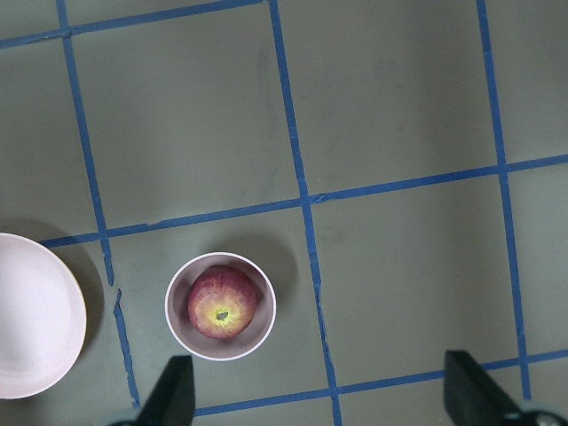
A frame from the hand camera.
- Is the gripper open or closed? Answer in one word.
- Open
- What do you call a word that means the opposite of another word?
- An antonym
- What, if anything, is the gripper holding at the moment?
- The gripper isn't holding anything.
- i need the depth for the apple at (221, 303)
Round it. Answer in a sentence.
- It's 44 cm away.
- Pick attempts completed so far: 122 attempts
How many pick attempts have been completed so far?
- 122 pick attempts have been completed so far.
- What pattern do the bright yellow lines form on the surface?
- The lines are blue, not yellow, and they form a grid.
